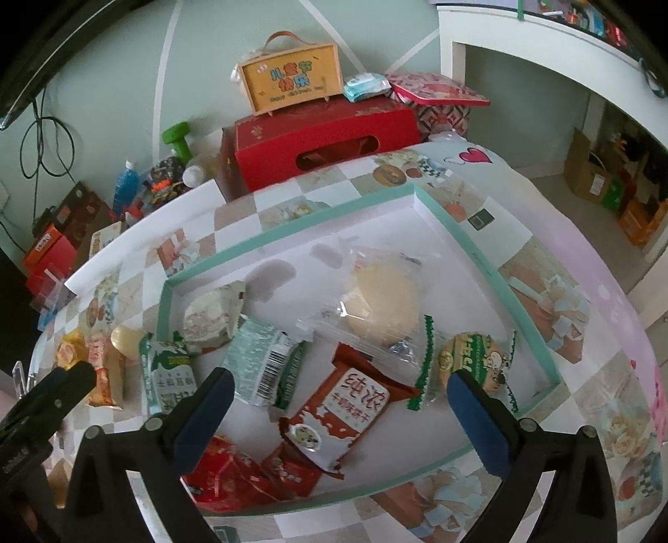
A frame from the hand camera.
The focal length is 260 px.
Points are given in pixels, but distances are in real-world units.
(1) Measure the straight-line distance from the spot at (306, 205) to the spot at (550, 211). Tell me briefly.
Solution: Straight line: 12.4 in.
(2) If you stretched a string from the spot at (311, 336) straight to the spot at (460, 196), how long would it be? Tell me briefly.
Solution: Roughly 8.7 in.
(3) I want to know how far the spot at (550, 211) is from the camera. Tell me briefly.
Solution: Roughly 9.1 in.
